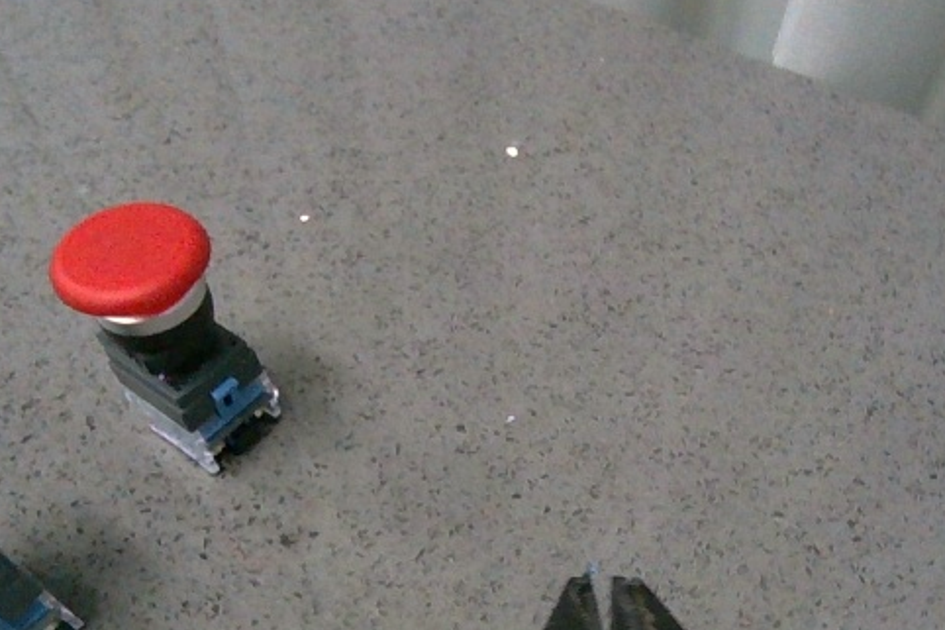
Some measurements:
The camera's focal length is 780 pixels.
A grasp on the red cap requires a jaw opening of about 3.7 cm.
